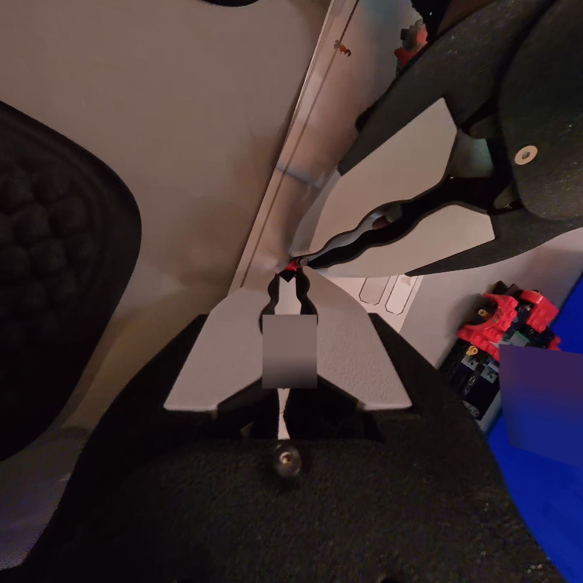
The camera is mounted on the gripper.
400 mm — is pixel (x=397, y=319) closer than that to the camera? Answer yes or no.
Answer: Yes
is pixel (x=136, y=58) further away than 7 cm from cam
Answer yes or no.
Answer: Yes
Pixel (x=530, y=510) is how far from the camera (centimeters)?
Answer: 16.7
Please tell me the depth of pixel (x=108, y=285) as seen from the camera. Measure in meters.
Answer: 0.131
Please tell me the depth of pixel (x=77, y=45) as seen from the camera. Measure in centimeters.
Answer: 12.2
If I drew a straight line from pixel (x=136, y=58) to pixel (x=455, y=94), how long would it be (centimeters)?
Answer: 15.4
